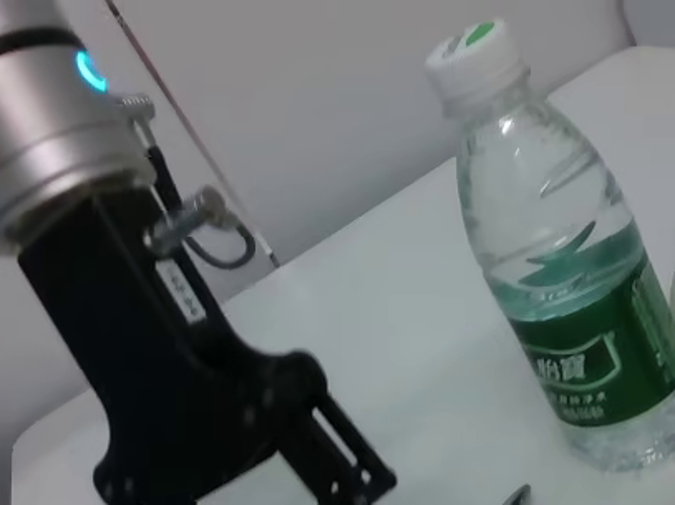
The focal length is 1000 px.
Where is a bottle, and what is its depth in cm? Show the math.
Pixel: (553, 237)
Edges: (459, 36), (658, 459)
Apparent size = sqrt((658 - 459)**2 + (459 - 36)**2) = 467 px
Actual size ~ 18.0 cm
Depth = focal length * actual size / apparent size = 1000 * 18.0 / 467 = 38.5 cm
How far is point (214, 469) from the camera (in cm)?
31.1
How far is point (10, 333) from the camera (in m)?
0.78
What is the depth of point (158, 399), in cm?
30.8
